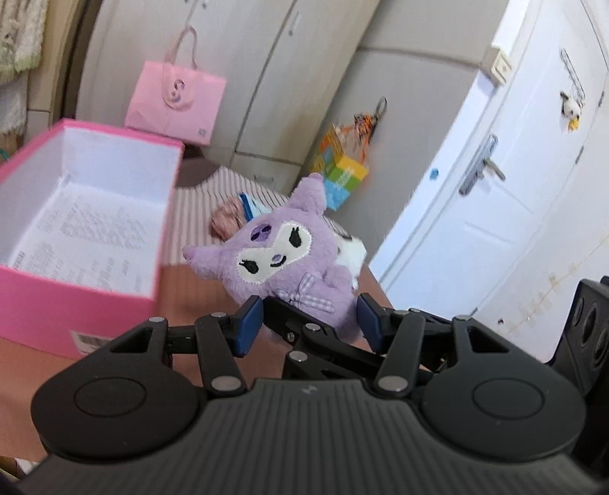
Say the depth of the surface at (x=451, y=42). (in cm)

65.0

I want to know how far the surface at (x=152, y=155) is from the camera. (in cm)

35.8

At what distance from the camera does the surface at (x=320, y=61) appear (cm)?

103.6

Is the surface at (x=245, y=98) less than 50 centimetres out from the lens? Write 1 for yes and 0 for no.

0

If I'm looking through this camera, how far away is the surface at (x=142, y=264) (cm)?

29.9

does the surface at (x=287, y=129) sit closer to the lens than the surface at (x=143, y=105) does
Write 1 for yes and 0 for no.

0

